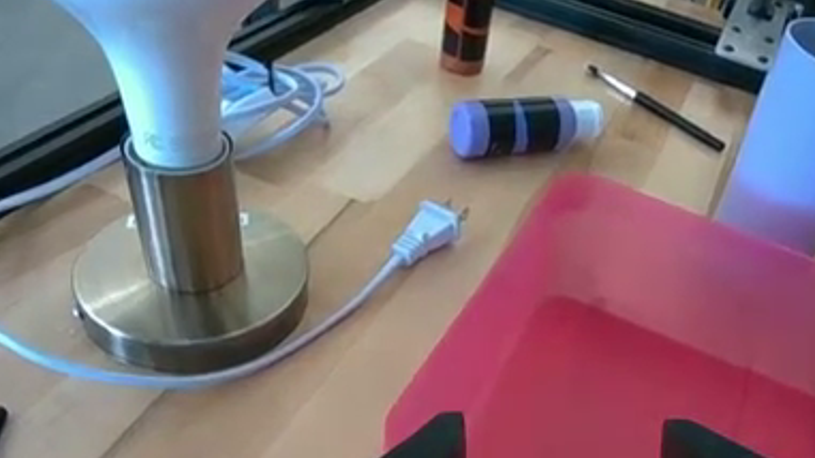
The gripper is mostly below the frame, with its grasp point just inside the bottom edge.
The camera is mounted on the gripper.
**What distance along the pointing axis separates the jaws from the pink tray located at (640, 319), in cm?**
approx. 23.7cm

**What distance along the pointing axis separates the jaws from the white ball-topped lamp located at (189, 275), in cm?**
approx. 18.0cm

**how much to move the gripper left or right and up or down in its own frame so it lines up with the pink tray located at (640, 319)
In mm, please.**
59mm to the right, 64mm down

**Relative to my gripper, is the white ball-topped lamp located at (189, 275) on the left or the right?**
left

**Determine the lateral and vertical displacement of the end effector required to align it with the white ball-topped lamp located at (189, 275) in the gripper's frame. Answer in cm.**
14.1cm to the left, 2.4cm down

